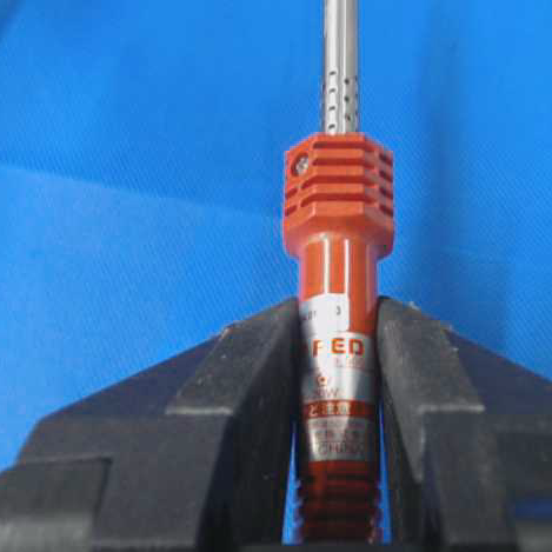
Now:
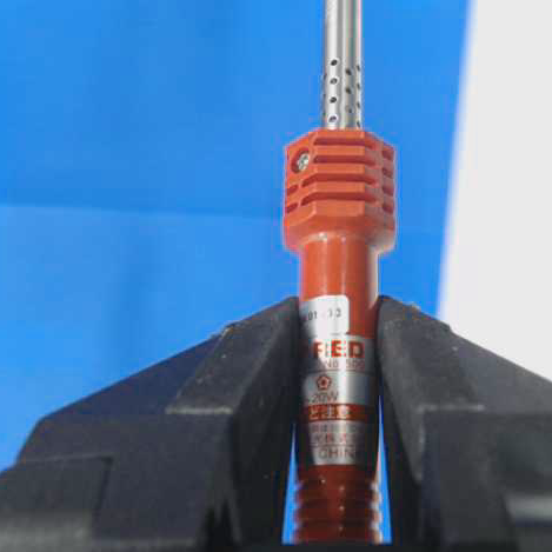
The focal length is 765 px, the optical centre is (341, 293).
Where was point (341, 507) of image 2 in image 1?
moved
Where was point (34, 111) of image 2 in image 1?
[300, 99]
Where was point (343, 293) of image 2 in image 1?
moved
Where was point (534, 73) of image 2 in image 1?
out of view
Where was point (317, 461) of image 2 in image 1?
moved
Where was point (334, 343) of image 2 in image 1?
moved
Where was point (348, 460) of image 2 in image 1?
moved
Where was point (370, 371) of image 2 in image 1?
moved
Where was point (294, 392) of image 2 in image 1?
moved
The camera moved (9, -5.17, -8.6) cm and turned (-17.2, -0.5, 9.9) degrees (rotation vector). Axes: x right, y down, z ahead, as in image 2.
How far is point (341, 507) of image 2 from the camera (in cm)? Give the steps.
Match in image 1: it moved, so can't triangulate
Depth: about 14.1 cm
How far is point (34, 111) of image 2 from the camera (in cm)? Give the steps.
Match in image 1: (300, 99)
Lens distortion: small
With the camera's turn undone = (300, 99) rotated by (17.2, 0.5, -9.9) degrees = (243, -162)
Shift in y = -162 - 111 = -273 px
Pixels from centre = -162 - 293 = -455 px
Depth = (focal length * move down - pixels from centre * move ahead) / shift = (765 * (-5.17) - (-455) * (-8.6)) / (-273) = (-3955.05 - 3913) / (-273) = -7868.05 / (-273) = 28.8 cm
